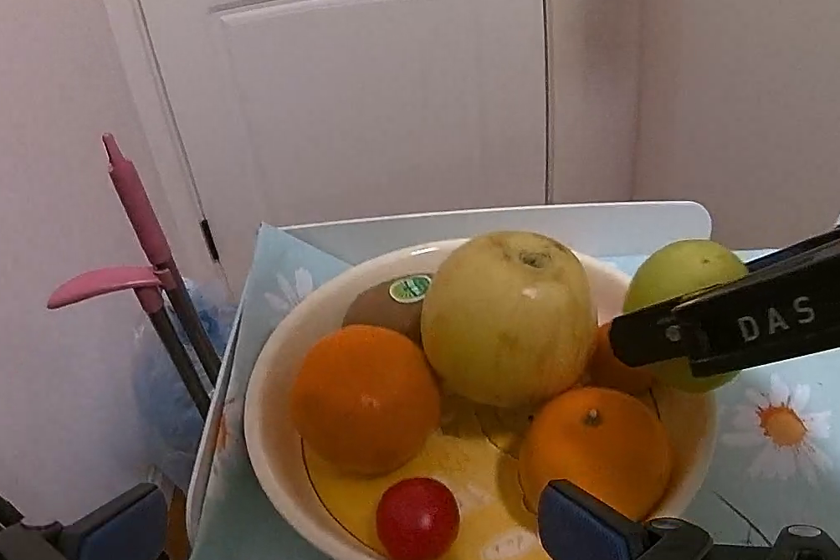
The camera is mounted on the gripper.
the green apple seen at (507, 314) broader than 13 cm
No
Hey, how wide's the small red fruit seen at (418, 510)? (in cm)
3.1 cm
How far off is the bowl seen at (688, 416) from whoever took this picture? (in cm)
22.5 cm
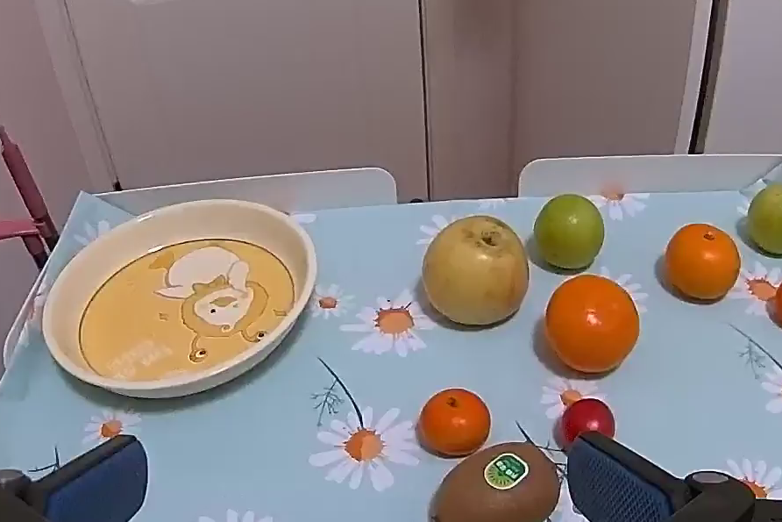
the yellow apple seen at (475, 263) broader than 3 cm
Yes
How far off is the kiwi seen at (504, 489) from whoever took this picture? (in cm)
29.8 cm
